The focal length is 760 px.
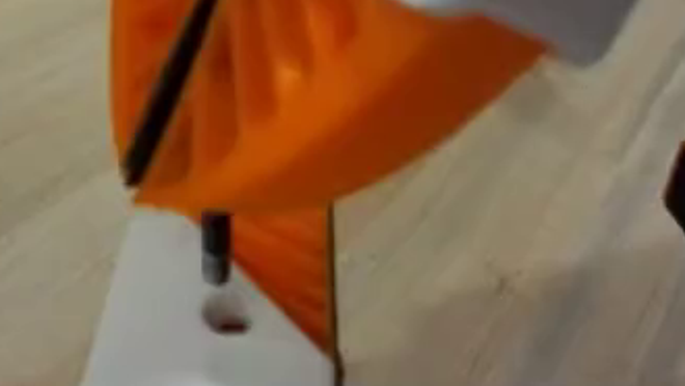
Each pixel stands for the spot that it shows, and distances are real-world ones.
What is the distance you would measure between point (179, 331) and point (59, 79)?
39.6 centimetres

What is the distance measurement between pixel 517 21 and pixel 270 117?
4.0 centimetres

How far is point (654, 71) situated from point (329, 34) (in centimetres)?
51.1

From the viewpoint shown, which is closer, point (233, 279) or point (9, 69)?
point (233, 279)

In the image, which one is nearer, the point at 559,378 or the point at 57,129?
the point at 559,378

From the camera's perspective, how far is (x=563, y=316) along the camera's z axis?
37.3 cm

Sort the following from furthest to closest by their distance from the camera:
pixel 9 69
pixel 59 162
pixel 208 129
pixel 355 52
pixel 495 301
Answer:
pixel 9 69 → pixel 59 162 → pixel 495 301 → pixel 208 129 → pixel 355 52

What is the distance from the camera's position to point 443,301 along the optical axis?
0.372 metres

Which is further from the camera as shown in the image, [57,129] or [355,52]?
[57,129]

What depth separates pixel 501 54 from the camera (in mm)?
92

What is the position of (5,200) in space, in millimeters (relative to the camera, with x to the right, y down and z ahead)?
(-176, 4, 394)

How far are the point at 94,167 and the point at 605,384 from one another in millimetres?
283

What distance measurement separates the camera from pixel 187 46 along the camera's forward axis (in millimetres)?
126

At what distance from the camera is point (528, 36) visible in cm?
8.9

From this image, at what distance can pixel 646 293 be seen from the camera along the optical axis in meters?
0.390

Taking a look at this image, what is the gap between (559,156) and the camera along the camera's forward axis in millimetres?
466

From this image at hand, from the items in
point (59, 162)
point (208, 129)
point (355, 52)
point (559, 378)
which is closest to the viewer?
point (355, 52)

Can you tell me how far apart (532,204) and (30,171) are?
280 mm

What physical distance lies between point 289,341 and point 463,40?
0.199ft

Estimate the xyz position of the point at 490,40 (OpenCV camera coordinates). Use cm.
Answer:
(1.8, -1.8, 8.9)

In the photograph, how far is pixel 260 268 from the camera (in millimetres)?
136

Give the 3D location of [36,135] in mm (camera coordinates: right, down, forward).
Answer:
(-177, -33, 433)

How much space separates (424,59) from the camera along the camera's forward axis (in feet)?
0.296
